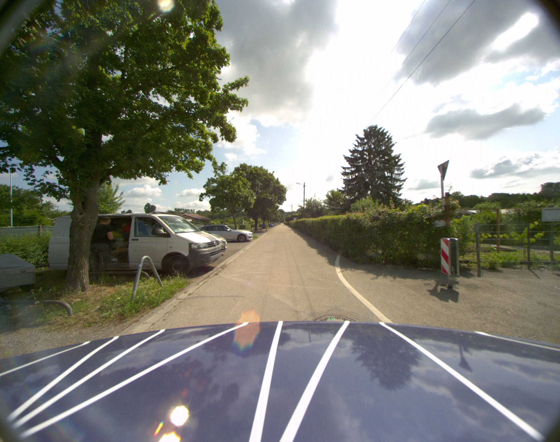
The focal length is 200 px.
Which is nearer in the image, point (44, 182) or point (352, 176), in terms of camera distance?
point (44, 182)

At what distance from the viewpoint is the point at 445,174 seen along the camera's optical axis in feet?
18.0

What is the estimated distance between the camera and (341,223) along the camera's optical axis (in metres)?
8.57

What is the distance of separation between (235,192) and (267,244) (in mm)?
6993

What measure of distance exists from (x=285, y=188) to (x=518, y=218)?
2832 centimetres

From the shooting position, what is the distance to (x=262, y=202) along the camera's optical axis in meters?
28.6

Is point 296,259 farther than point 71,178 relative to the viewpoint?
Yes

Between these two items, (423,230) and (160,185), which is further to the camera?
(423,230)

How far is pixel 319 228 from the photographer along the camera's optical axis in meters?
13.3

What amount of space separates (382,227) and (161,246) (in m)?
6.77

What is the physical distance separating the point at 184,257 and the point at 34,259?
6.20m

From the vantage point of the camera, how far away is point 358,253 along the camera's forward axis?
279 inches

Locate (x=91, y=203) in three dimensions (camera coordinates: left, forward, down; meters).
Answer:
(4.21, 4.37, -0.43)

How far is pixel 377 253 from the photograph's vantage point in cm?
662

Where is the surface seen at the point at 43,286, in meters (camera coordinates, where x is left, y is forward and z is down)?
(6.44, 5.33, 1.72)

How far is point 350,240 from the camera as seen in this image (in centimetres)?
744

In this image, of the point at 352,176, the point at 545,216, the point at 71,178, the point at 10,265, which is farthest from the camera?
the point at 352,176

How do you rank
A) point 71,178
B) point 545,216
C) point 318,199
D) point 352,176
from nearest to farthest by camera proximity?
point 71,178
point 545,216
point 352,176
point 318,199

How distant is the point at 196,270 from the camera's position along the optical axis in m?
5.52

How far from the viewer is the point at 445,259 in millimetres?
4133

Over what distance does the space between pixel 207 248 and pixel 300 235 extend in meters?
15.1

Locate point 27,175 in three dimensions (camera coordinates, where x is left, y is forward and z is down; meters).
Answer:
(4.04, 3.13, -0.76)

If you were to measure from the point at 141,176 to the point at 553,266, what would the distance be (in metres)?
11.0
